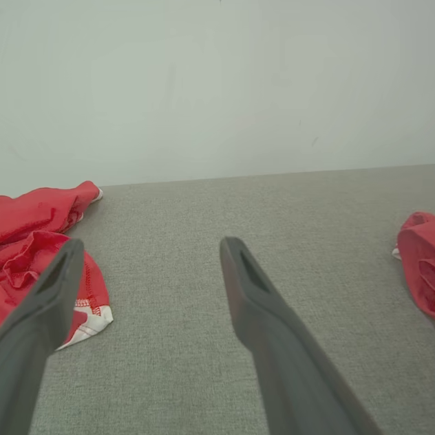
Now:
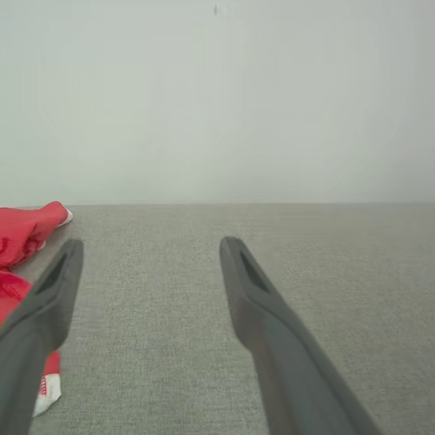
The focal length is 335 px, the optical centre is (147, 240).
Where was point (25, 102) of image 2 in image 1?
[51, 97]
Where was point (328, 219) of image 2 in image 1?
[334, 182]
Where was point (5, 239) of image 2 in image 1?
[53, 210]
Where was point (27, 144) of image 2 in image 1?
[54, 136]
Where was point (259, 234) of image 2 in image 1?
[271, 197]
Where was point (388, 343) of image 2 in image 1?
[382, 273]
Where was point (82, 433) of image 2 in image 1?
[133, 346]
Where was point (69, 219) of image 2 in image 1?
[100, 196]
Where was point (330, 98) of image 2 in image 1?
[333, 72]
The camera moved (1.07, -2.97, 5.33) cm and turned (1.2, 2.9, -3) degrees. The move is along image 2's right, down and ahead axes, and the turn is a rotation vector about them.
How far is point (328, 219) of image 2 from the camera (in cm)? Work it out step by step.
Match in image 1: (334, 182)
Lens distortion: small
Without the rotation = (334, 182) rotated by (-1.2, -2.9, 3) degrees = (314, 200)
Parallax in y = 200 - 219 = -19 px
Pixels from centre = 200 - 240 = -40 px
Depth = (focal length · move down - pixels from centre · move ahead) / parallax = (335 · (-2.97) - (-40) · 5.33) / (-19) = (-994.95 - (-213.2)) / (-19) = -781.75 / (-19) = 41.1 cm
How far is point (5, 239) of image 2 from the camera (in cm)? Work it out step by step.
Match in image 1: (53, 210)
Lens distortion: small
Without the rotation = (53, 210) rotated by (-1.2, -2.9, 3) degrees = (36, 211)
Parallax in x = 36 - 5 = 31 px
Pixels from centre = 36 - 147 = -111 px
Depth = (focal length · move right - pixels from centre · move ahead) / parallax = (335 · 1.07 - (-111) · 5.33) / 31 = (358.45 - (-591.63)) / 31 = 950.08 / 31 = 30.6 cm
